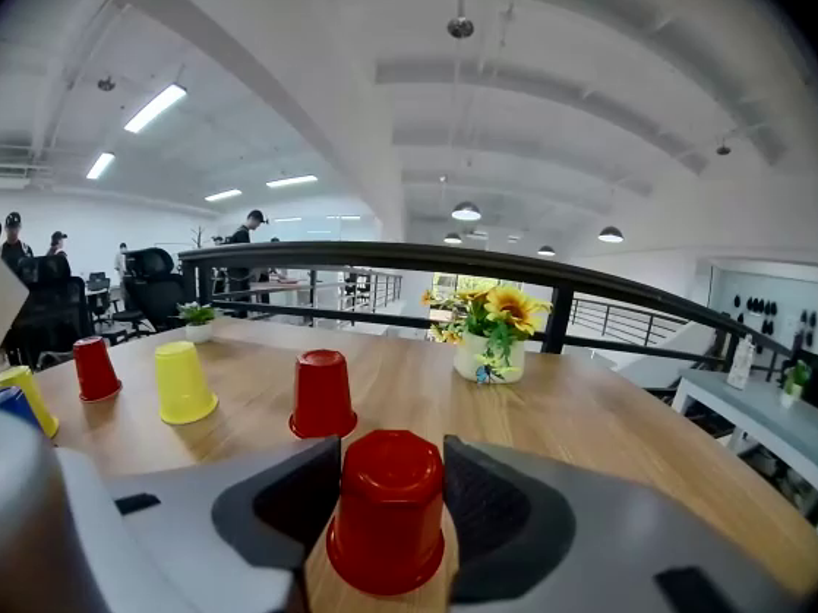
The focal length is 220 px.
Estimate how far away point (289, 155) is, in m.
3.675
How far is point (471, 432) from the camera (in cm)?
22.6
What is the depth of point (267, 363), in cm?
35.7
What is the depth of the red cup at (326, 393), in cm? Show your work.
Physical span ≈ 5.0 cm
Edge pixels: (296, 393), (349, 393)
Span in the image = 349 − 296 = 53 px
Depth = focal length × physical span / span in the image = 220 × 5.0 / 53 = 20.8 cm
